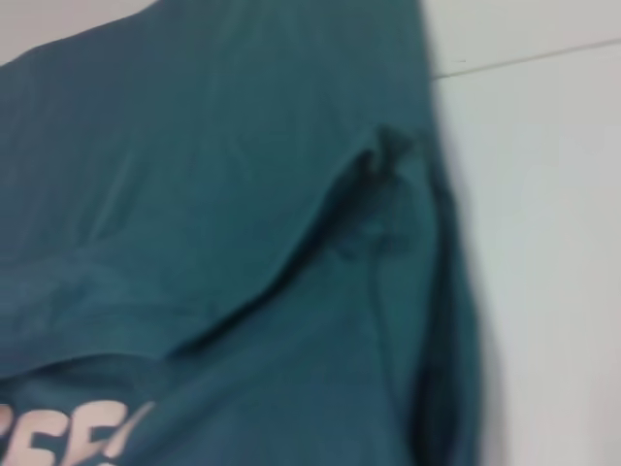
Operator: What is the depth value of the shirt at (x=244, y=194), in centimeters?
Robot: About 36.4cm.
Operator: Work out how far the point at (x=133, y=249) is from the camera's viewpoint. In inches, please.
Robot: About 14.9in.
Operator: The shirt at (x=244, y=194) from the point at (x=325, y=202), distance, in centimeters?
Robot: About 6.2cm.
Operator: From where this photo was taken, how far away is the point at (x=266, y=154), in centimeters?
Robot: About 37.3cm.
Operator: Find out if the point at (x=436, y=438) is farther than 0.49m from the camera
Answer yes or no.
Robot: No.
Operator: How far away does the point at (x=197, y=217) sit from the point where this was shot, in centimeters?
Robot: About 37.0cm.
